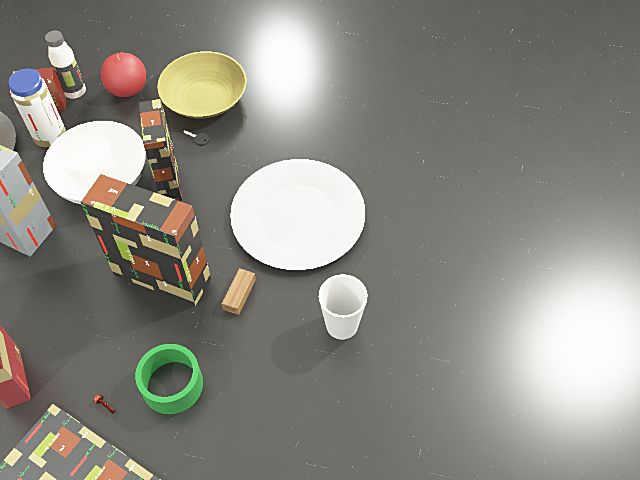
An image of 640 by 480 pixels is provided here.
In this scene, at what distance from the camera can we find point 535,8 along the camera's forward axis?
1634 millimetres

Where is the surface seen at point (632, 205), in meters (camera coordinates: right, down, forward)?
(0.545, -0.060, 1.359)

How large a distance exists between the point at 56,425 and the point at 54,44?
0.682m

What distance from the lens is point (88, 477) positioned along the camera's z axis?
109.5 centimetres

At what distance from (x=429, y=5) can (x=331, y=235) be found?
2.029 ft

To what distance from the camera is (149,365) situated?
117.4 cm

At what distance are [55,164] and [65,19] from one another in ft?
1.377

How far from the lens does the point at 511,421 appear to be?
115.1 cm

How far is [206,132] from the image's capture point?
1458 millimetres

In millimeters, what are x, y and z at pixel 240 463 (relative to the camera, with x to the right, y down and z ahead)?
(-114, 322, 1121)

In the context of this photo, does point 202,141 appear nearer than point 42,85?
No

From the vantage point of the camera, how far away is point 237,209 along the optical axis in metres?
1.345

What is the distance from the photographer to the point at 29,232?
1285 mm

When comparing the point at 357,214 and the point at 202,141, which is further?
the point at 202,141

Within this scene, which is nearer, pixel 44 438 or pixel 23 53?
pixel 44 438

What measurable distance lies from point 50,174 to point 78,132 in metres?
0.097

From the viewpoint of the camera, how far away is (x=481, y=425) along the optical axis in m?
1.148
